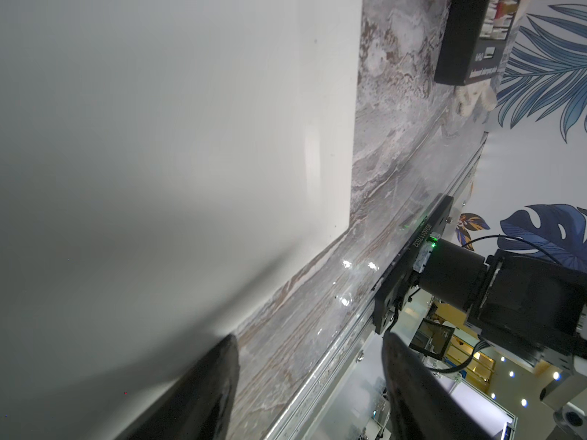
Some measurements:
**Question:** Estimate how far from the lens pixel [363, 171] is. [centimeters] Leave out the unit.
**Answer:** 12.4

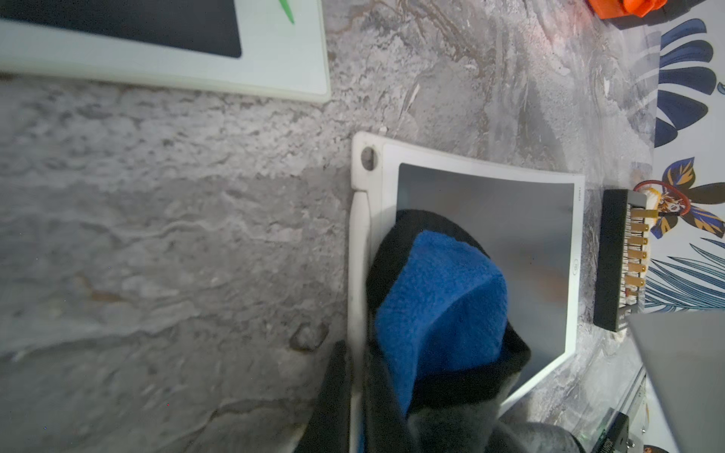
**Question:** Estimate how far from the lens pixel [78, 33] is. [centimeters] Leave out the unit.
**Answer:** 4.9

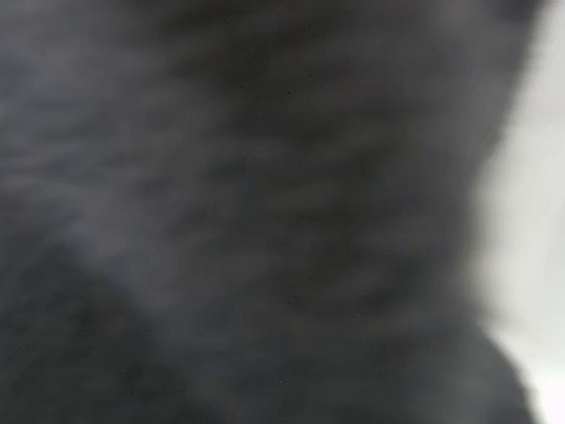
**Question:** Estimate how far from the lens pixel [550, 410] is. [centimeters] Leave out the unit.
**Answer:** 13.9

